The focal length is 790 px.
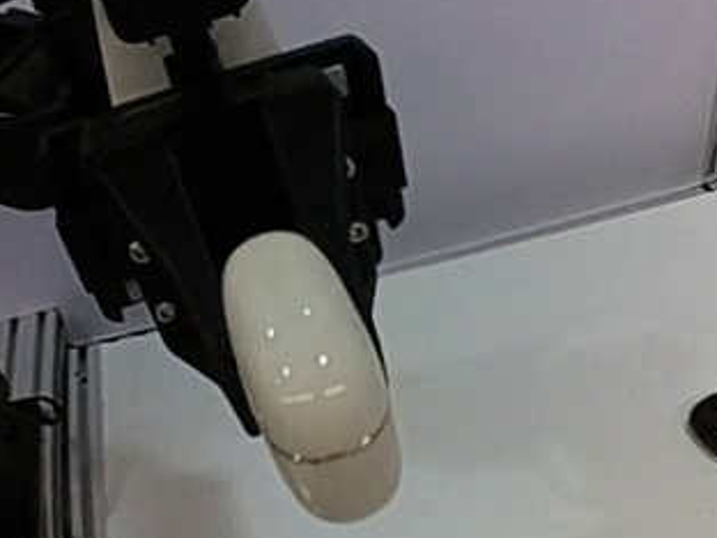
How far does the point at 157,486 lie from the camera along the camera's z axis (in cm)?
56.3

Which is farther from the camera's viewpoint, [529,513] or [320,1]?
[320,1]

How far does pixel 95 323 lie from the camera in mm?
746

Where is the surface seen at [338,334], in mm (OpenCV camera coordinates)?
(-3, 10, 125)

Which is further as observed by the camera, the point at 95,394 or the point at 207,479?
the point at 95,394

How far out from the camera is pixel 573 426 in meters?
0.564

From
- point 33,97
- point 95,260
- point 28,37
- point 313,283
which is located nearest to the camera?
point 313,283

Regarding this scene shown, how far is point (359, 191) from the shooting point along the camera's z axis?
228 millimetres

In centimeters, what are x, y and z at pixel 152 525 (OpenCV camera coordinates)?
(-15.0, 18.6, 53.6)

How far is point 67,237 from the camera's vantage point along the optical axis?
0.715 feet

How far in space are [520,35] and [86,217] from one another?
550 mm

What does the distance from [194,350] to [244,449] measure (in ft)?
1.312

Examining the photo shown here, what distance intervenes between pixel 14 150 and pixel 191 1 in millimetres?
143

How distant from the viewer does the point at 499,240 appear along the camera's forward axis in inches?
31.98

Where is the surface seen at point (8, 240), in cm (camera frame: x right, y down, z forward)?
(-32.6, -2.3, 68.1)

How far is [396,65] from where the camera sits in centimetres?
66.5

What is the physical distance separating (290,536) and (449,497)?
11.3 cm

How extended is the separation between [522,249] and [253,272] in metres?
0.614

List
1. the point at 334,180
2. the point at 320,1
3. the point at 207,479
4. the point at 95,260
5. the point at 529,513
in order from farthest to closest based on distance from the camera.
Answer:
1. the point at 320,1
2. the point at 207,479
3. the point at 529,513
4. the point at 95,260
5. the point at 334,180

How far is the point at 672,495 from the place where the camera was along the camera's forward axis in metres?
0.504

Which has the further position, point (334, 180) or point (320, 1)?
point (320, 1)

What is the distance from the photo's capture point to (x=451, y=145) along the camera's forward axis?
2.398 ft

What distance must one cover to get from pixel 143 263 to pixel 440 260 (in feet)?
1.965
